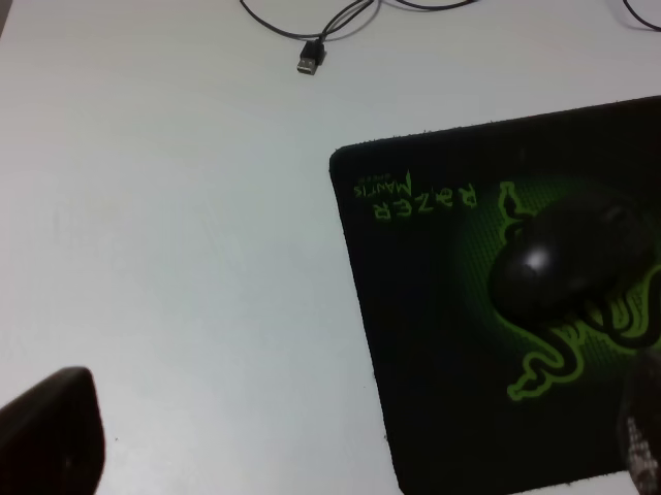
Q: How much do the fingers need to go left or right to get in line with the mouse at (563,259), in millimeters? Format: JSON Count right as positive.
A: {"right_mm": 126}
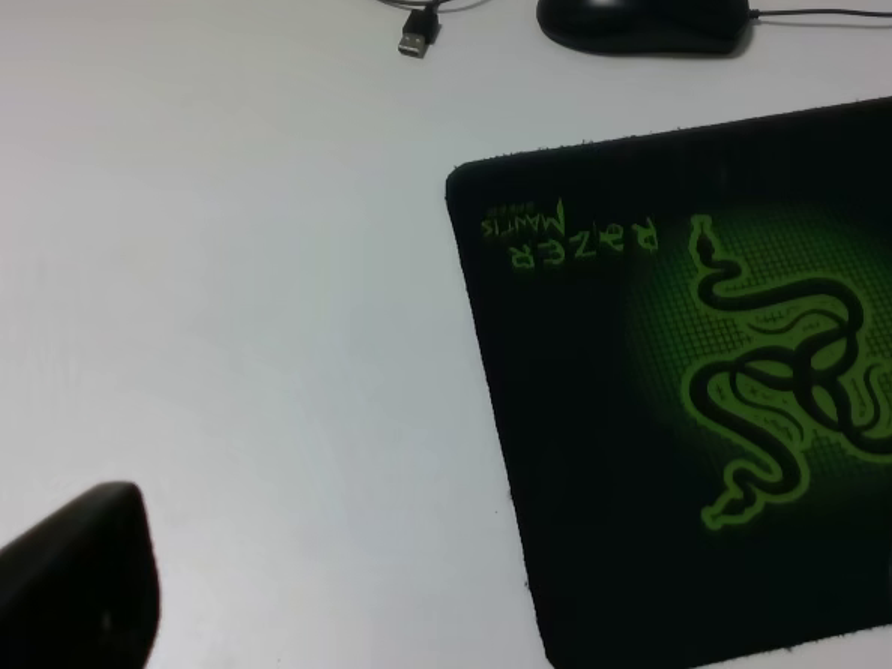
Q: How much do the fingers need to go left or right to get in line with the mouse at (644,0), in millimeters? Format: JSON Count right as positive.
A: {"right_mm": 78}
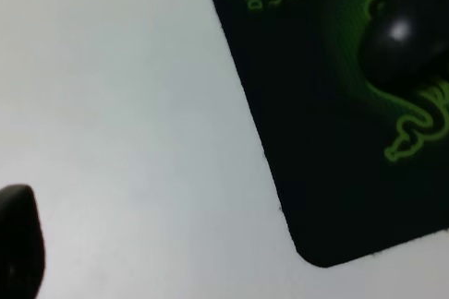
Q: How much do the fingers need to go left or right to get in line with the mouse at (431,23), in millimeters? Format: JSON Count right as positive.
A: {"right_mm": 109}
